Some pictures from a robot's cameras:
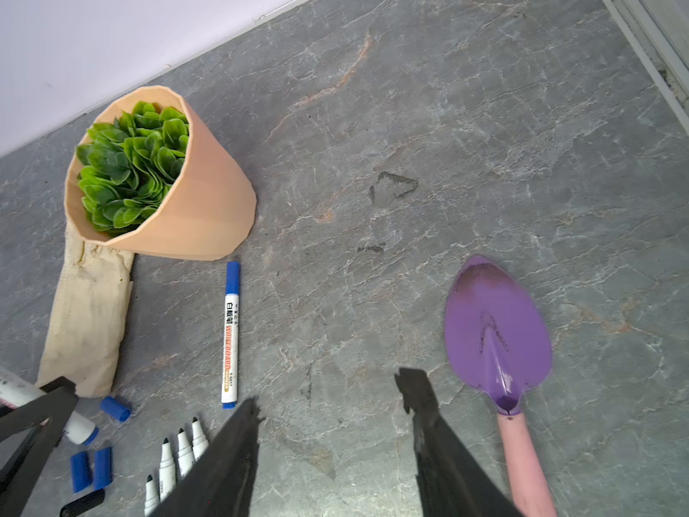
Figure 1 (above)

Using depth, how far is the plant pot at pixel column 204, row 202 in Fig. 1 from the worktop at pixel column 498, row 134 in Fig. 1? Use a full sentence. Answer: The Euclidean distance from the plant pot at pixel column 204, row 202 in Fig. 1 to the worktop at pixel column 498, row 134 in Fig. 1 measures 27.5 cm.
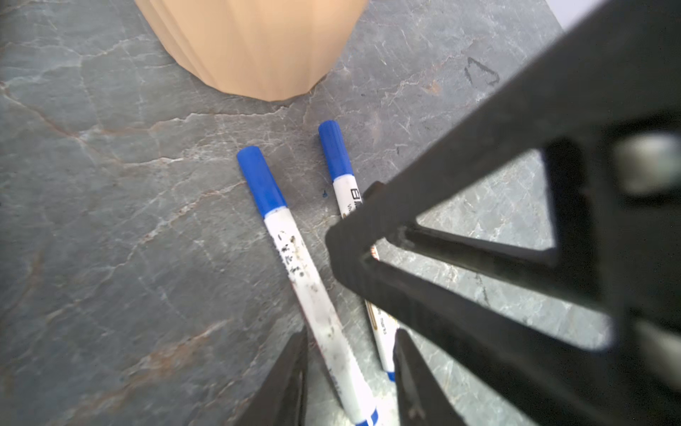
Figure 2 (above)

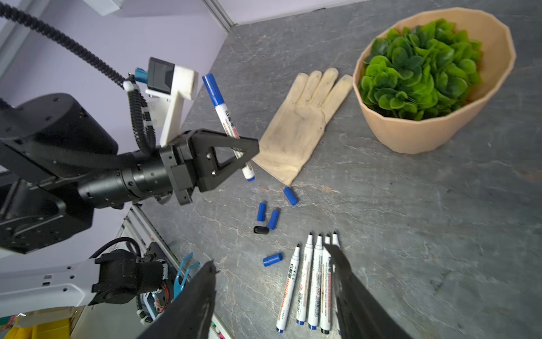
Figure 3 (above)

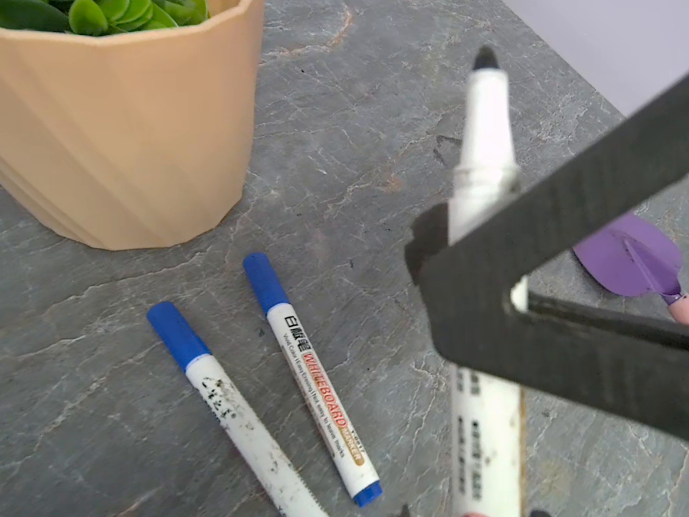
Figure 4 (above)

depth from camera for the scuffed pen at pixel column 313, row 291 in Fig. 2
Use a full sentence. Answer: The scuffed pen at pixel column 313, row 291 in Fig. 2 sits 11.3 cm from the camera.
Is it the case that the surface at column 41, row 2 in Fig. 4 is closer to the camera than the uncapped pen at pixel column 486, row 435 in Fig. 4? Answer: nope
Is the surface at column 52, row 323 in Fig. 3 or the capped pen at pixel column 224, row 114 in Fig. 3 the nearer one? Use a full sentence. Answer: Weighing the surface at column 52, row 323 in Fig. 3 against the capped pen at pixel column 224, row 114 in Fig. 3 for camera distance, the nearer is the capped pen at pixel column 224, row 114 in Fig. 3.
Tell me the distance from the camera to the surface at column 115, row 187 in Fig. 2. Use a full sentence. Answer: In camera coordinates, the surface at column 115, row 187 in Fig. 2 has a depth of 10.9 cm.
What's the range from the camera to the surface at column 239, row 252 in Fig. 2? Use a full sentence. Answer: Looking through the camera, the surface at column 239, row 252 in Fig. 2 is about 11.9 cm away.
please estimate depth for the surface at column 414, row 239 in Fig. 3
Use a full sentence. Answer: From where the picture was taken, the surface at column 414, row 239 in Fig. 3 is about 25.6 cm away.
